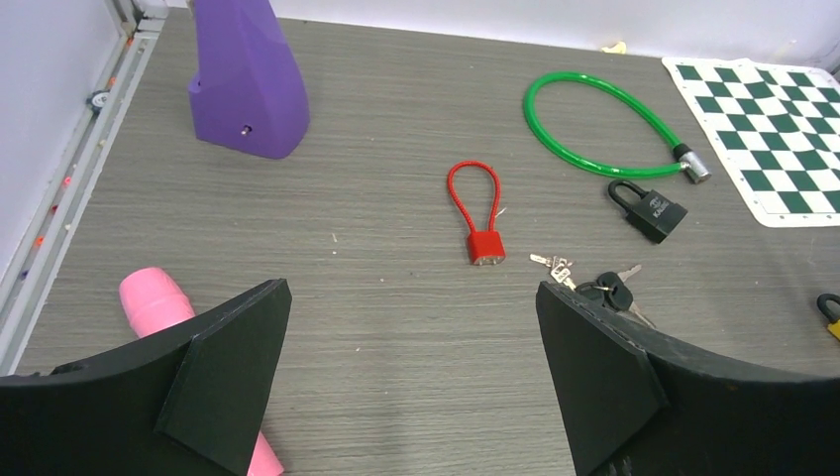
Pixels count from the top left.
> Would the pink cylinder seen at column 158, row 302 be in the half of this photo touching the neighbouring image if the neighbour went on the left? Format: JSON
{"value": "yes"}
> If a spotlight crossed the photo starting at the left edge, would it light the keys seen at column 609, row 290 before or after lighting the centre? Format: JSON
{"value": "after"}
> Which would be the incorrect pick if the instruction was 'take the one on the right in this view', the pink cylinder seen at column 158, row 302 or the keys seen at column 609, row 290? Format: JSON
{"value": "the pink cylinder"}
